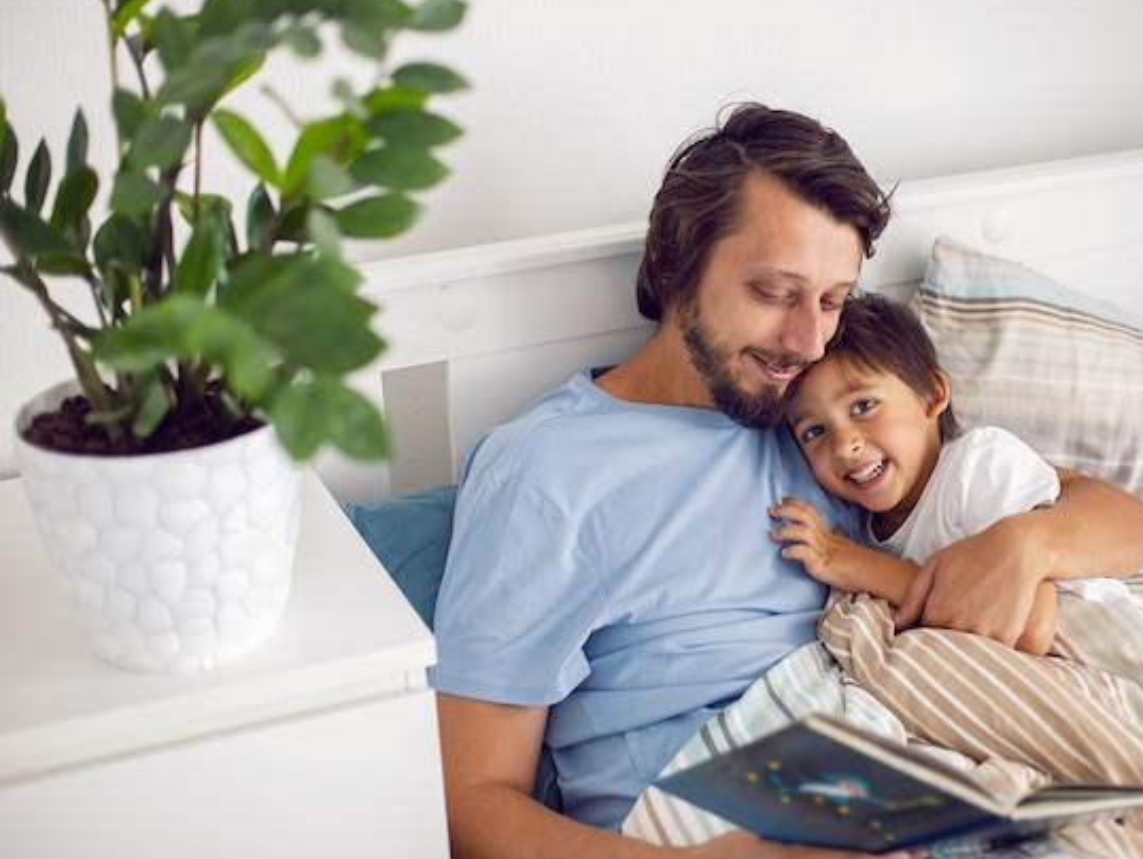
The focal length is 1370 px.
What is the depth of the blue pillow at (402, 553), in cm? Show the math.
Edge pixels: (431, 489), (430, 628)
Real span ≈ 15.0 cm
Span in pixels = √((431 − 430)² + (628 − 489)²) = 139 px
Depth = focal length × real span ÷ span in pixels = 1370 × 15.0 ÷ 139 = 147.8 cm
